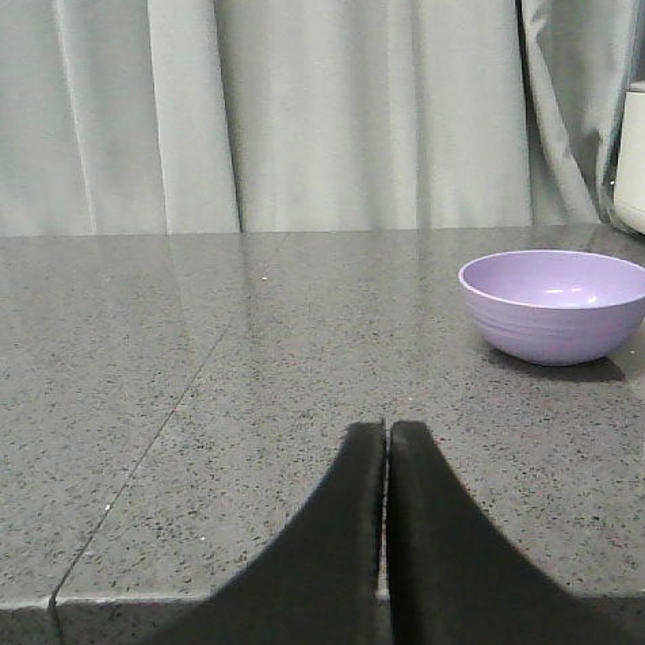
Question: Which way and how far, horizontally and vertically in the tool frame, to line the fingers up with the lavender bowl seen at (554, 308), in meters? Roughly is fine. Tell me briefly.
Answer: Go 0.10 meters to the right and 0.08 meters down.

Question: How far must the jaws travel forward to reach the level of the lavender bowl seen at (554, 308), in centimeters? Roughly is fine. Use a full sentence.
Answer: Projected onto the approach axis, the distance from the fingertips to the lavender bowl seen at (554, 308) comes to 29 centimeters.

